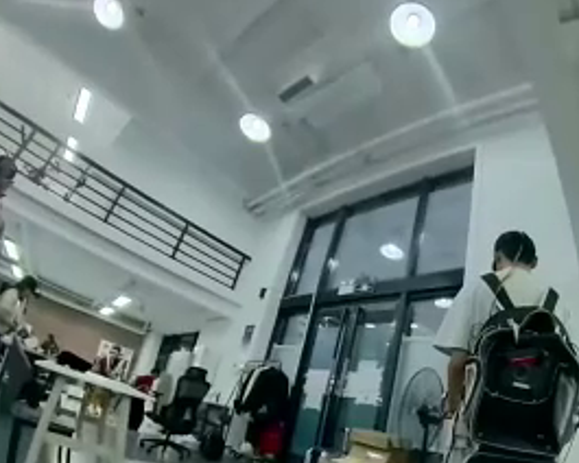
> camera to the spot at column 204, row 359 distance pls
approximately 591.3 centimeters
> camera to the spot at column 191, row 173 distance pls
approximately 682.6 centimeters
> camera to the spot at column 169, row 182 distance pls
approximately 649.2 centimeters
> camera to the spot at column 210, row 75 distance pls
approximately 566.8 centimeters
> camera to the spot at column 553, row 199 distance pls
approximately 268.6 centimeters
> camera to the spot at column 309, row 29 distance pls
approximately 461.4 centimeters
